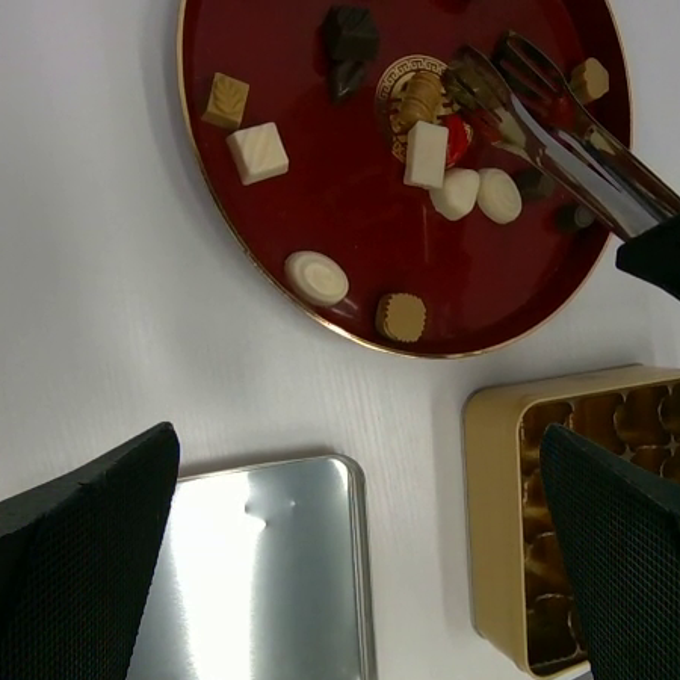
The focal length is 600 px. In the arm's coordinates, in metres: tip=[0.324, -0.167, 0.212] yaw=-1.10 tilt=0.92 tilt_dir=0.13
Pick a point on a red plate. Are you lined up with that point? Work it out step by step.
Red plate: pixel (488, 280)
Where the gripper would land if lowered vertically: (217, 389)
Error right in the picture ≈ 0.175 m
Error up in the picture ≈ 0.069 m
Picture right, in the arm's axes = (cos(yaw), sin(yaw)) = (cos(-1.10), sin(-1.10)) = (0.454, -0.891)
Picture up, in the arm's axes = (-sin(yaw), cos(yaw)) = (0.891, 0.454)
Move = error right × picture right + error up × picture up = 0.175 × (0.454, -0.891) + 0.069 × (0.891, 0.454) = (0.141, -0.125) m
Target = tip + move = (0.324, -0.167) + (0.141, -0.125) = (0.465, -0.292) m
Distance to move = √(0.141² + (-0.125)²) = 0.188 m
Lined up (within 0.02 m)? 0.188 ≥ 0.02, so no
